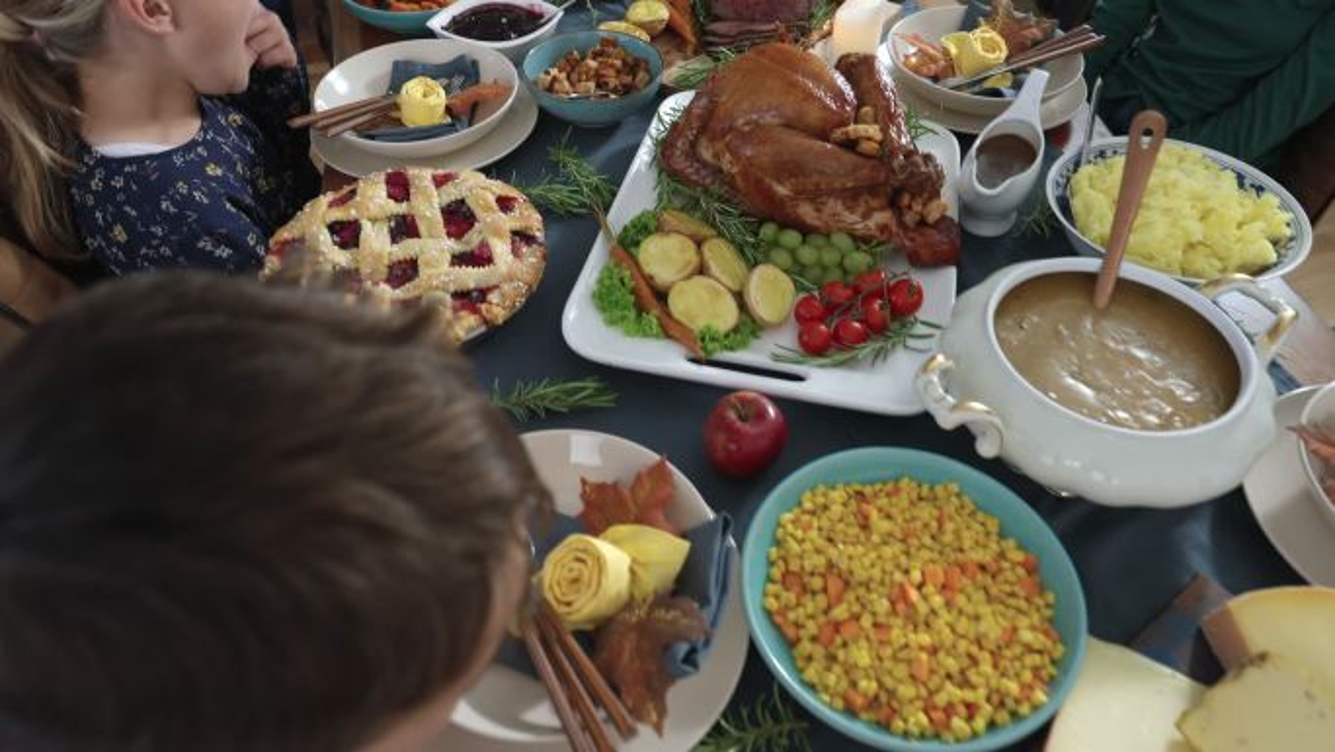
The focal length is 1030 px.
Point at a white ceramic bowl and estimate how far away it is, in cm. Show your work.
Position in the image: (1224, 161)
Edge pixels: (1049, 178), (1310, 225)
Span in the image = √((1310 - 1049)² + (225 - 178)²) = 265 px
Physical span ≈ 25.0 cm
Depth = focal length · physical span / span in the image = 1030 · 25.0 / 265 = 97.2 cm
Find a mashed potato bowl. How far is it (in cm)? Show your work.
Position in the image: (1185, 213)
Edge pixels: (1047, 186), (1310, 237)
Span in the image = √((1310 - 1047)² + (237 - 186)²) = 268 px
Physical span ≈ 24.0 cm
Depth = focal length · physical span / span in the image = 1030 · 24.0 / 268 = 92.2 cm
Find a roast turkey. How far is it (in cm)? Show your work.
Position in the image: (807, 149)
Edge pixels: (697, 98), (959, 235)
Span in the image = √((959 - 697)² + (235 - 98)²) = 296 px
Physical span ≈ 29.0 cm
Depth = focal length · physical span / span in the image = 1030 · 29.0 / 296 = 100.9 cm
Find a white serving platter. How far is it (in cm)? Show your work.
Position in the image: (756, 358)
Edge pixels: (572, 292), (943, 323)
Span in the image = √((943 - 572)² + (323 - 292)²) = 372 px
Physical span ≈ 32.5 cm
Depth = focal length · physical span / span in the image = 1030 · 32.5 / 372 = 90.0 cm
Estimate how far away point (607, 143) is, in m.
1.151
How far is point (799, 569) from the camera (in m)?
0.744
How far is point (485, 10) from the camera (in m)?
1.280
